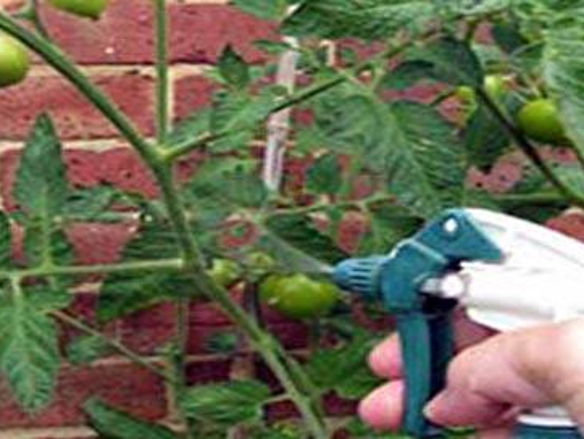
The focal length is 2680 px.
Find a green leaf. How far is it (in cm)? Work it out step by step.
Position in the image: (400, 146)
Opposite edges: (325, 102), (460, 188)
Apparent size = √((460 − 325)² + (188 − 102)²) = 160 px
Actual size ≈ 9.5 cm
Depth = focal length × actual size ÷ apparent size = 2680 × 9.5 ÷ 160 = 159.1 cm
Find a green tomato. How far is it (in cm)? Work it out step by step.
Position in the image: (299, 296)
Opposite edges: (260, 289), (336, 301)
Apparent size = √((336 − 260)² + (301 − 289)²) = 77 px
Actual size ≈ 5.3 cm
Depth = focal length × actual size ÷ apparent size = 2680 × 5.3 ÷ 77 = 184.5 cm
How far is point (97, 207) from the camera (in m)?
1.780
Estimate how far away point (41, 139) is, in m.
1.774
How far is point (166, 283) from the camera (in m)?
1.806
